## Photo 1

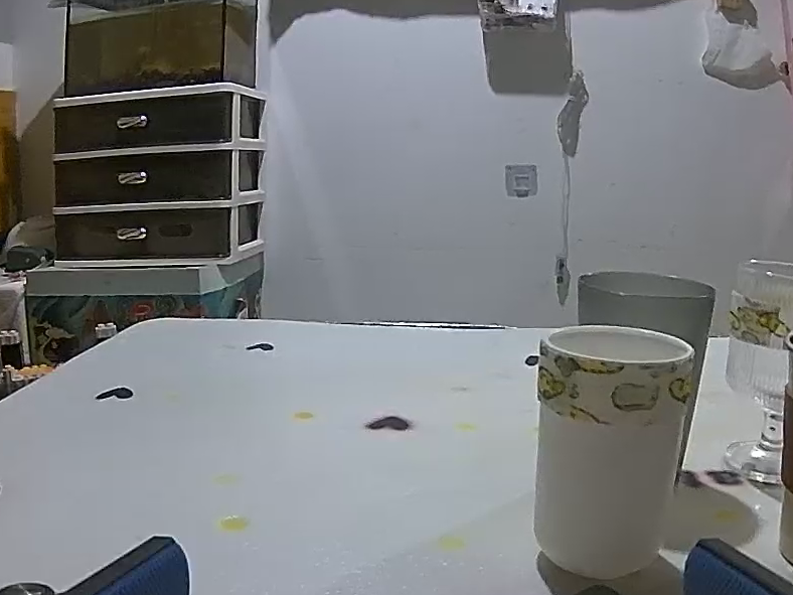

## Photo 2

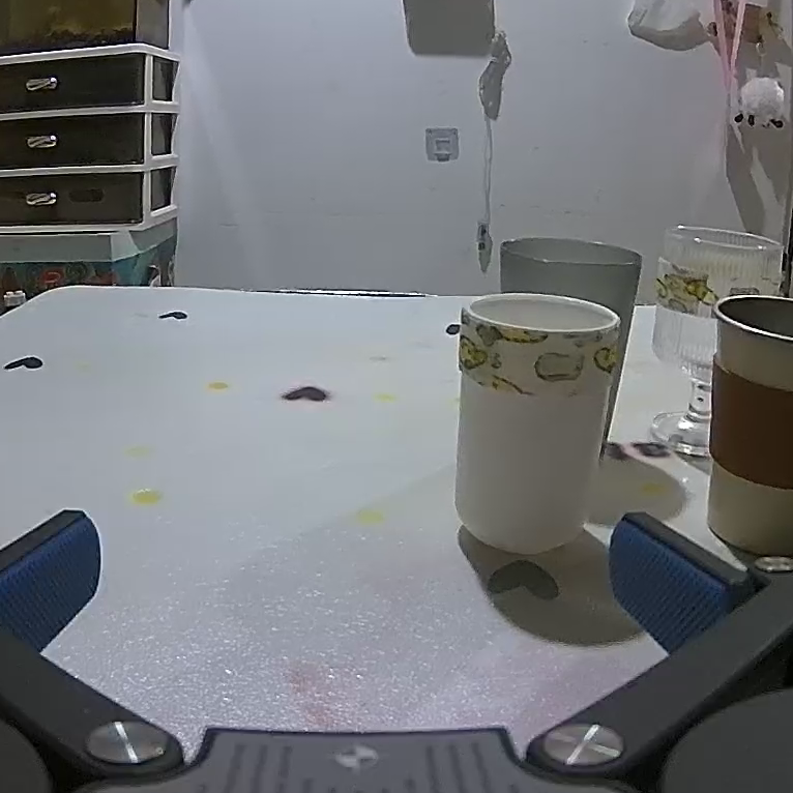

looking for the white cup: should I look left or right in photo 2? right
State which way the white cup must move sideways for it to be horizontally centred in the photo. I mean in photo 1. left
